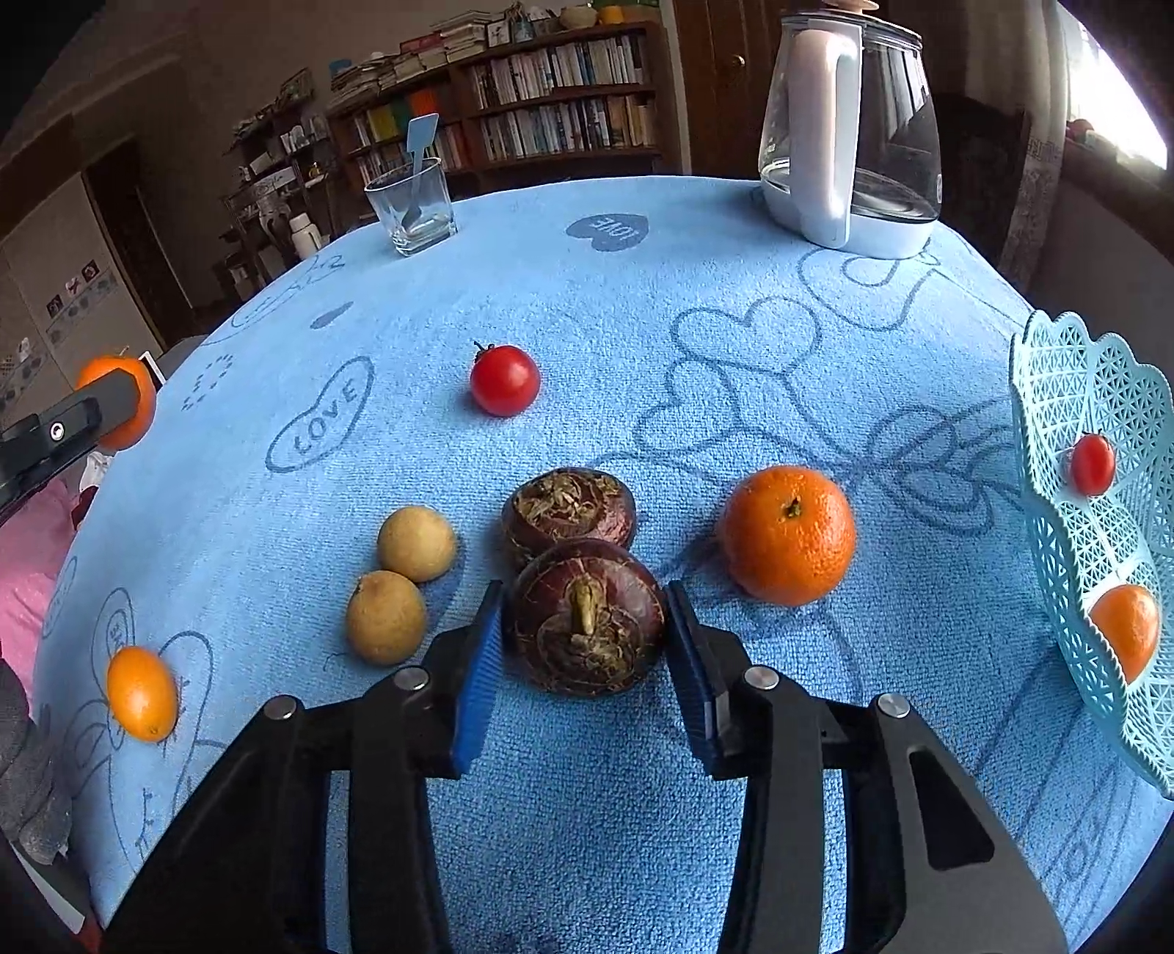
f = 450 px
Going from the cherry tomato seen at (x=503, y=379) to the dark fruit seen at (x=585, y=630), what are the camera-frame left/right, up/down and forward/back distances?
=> 0.032 m to the right, then 0.073 m down, then 0.079 m back
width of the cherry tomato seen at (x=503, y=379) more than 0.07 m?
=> no
